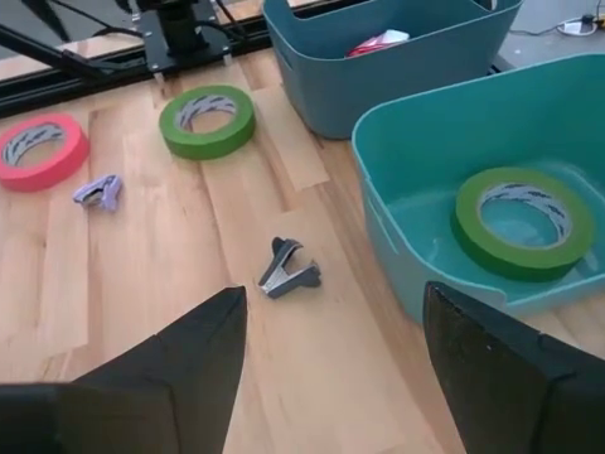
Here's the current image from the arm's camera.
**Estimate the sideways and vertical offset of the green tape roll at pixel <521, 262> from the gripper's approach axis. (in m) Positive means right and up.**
[+0.178, -0.094]

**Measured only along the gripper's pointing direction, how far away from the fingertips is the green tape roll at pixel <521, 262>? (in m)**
0.220

